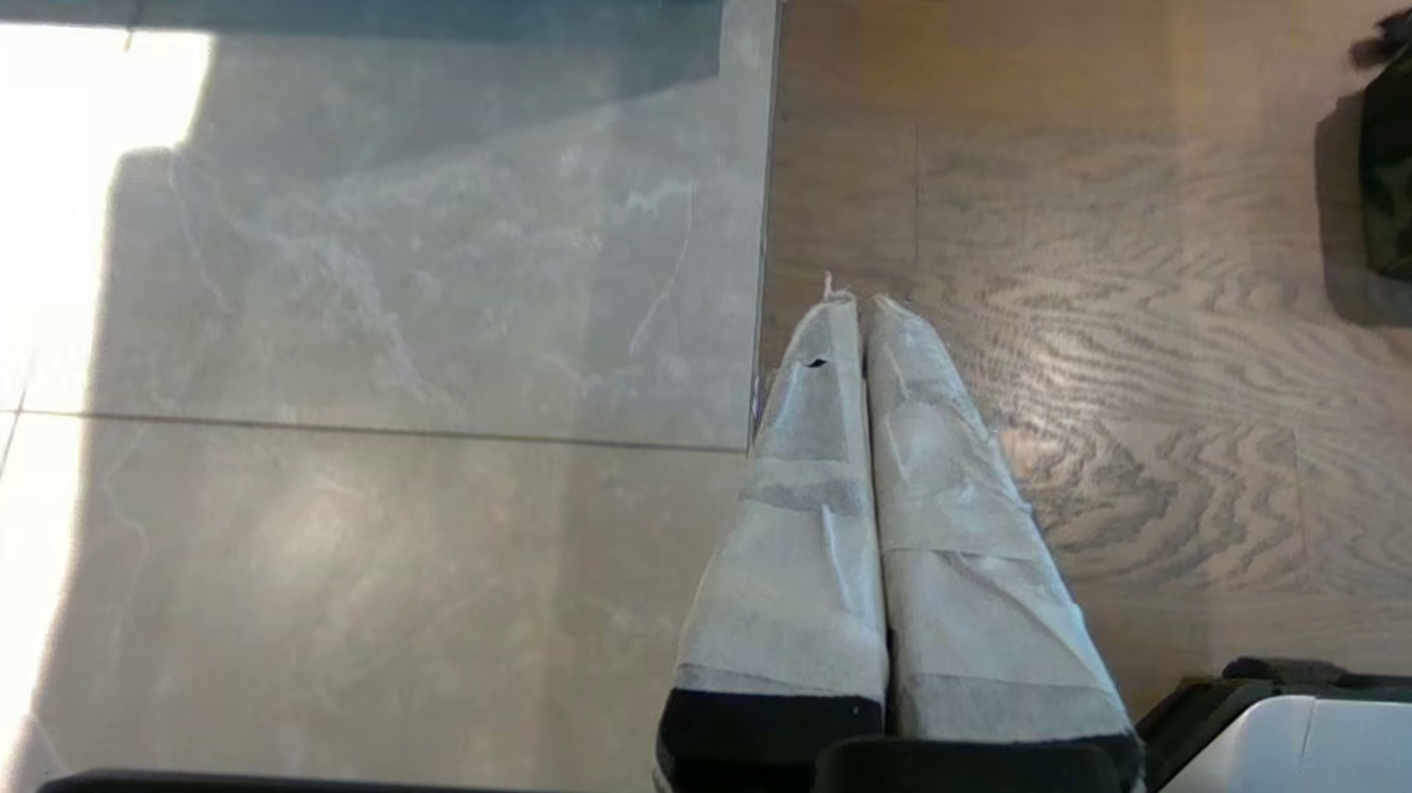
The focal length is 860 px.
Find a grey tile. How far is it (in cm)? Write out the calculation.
Position in the image: (434, 232)
Endpoints: (115, 180), (762, 216)
Size in the image = √((762 - 115)² + (216 - 180)²) = 648 px
Real size ≈ 58.9 cm
Distance = focal length · real size / size in the image = 860 · 58.9 / 648 = 78.2 cm
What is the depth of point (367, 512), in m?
0.683
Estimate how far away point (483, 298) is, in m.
0.728
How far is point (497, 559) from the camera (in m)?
0.672
